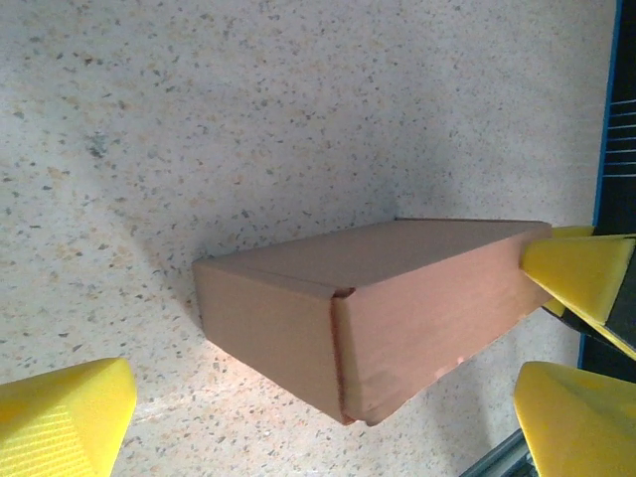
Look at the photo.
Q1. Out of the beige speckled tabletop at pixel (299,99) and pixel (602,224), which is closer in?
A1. The nearer one is the beige speckled tabletop at pixel (299,99).

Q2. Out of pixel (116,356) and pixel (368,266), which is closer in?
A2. The nearer one is pixel (368,266).

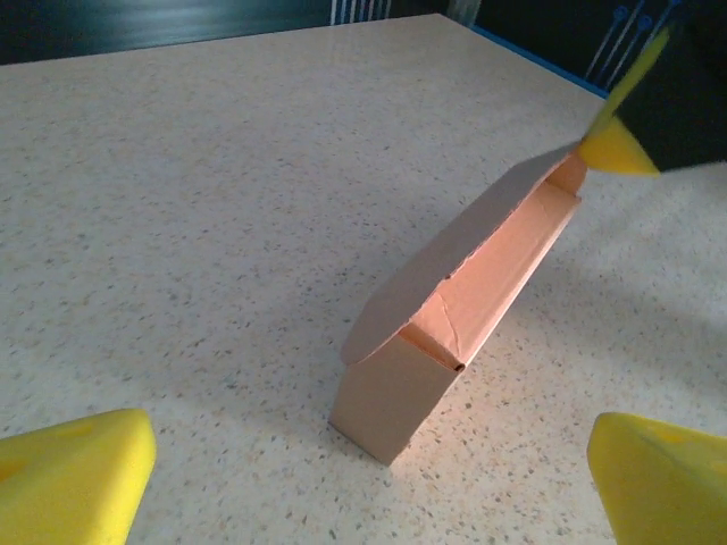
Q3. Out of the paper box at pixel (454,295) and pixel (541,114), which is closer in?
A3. The nearer one is the paper box at pixel (454,295).

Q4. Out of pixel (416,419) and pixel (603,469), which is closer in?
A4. The nearer one is pixel (603,469).

